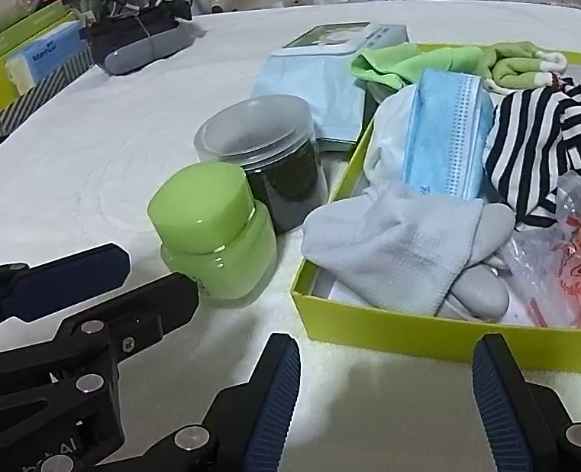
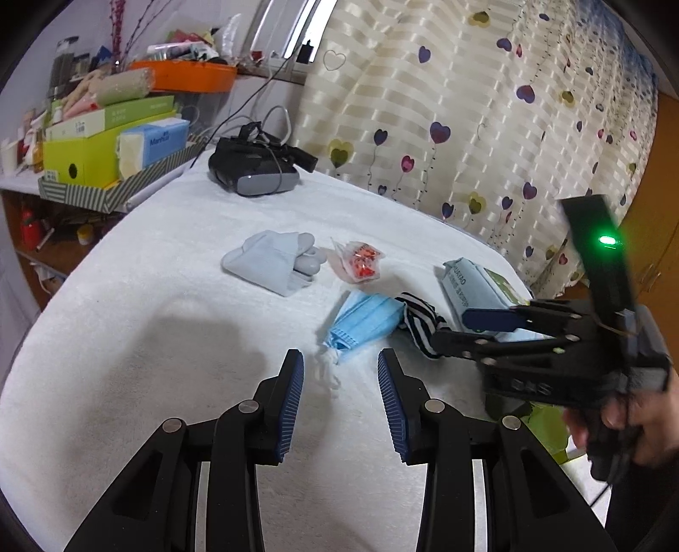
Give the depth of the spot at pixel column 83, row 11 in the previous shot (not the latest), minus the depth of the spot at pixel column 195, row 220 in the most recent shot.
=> 578 millimetres.
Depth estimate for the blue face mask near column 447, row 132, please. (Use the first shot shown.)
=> Approximately 209 millimetres.
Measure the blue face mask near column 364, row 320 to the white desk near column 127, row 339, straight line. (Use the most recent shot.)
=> Approximately 191 millimetres.
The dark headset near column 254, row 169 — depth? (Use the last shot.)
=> Approximately 330 millimetres.
